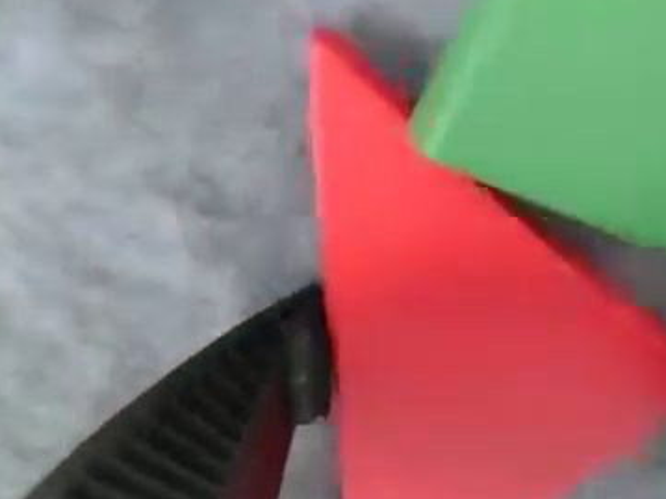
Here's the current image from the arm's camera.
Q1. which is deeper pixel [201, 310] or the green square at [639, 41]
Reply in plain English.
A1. Of pixel [201, 310] and the green square at [639, 41], the more remote from the camera is pixel [201, 310].

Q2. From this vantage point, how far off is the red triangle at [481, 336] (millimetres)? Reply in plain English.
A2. The photo places the red triangle at [481, 336] at a depth of 107 mm.

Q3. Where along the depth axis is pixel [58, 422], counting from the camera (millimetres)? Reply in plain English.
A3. The camera sees pixel [58, 422] at a depth of 131 mm.

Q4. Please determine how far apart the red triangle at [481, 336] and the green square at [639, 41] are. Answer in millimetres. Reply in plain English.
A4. The real-world distance between the red triangle at [481, 336] and the green square at [639, 41] is approximately 42 mm.

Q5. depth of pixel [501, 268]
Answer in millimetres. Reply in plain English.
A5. The depth at pixel [501, 268] is 103 mm.

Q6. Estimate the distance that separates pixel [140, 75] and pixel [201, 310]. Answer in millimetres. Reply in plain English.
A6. The real-world distance between pixel [140, 75] and pixel [201, 310] is approximately 34 mm.

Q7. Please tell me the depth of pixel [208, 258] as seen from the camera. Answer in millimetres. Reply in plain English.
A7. Seen from the camera, pixel [208, 258] lies at a depth of 114 mm.

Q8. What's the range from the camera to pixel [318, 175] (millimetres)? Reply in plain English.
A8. Pixel [318, 175] sits 100 mm from the camera.

